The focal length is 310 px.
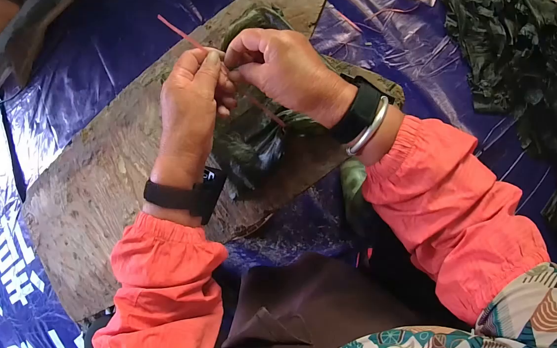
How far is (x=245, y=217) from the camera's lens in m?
0.407

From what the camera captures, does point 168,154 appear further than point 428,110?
No

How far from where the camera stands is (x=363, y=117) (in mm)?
257

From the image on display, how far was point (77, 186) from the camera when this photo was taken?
0.452 metres

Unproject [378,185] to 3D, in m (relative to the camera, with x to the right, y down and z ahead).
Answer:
(0.100, 0.014, 0.293)

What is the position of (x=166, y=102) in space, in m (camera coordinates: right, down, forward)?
(-0.110, -0.069, 0.280)

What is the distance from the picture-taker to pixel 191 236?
0.290 m

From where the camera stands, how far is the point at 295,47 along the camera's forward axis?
0.261m

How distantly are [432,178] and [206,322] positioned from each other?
27.3 cm

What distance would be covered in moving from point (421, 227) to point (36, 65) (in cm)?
149.8

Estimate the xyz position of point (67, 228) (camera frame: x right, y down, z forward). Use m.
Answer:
(-0.376, 0.113, 0.454)

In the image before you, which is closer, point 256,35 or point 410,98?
point 256,35

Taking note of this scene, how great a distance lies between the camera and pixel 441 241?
0.895 ft

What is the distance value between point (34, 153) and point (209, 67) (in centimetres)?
113.4

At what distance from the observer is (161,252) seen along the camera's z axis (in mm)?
268

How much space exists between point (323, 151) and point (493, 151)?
64.3 centimetres

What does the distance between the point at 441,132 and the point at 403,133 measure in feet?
0.141

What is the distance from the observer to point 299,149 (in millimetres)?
399

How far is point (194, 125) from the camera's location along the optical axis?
27.8 cm

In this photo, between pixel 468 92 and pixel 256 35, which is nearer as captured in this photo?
pixel 256 35

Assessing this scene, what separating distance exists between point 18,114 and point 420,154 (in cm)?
152.2
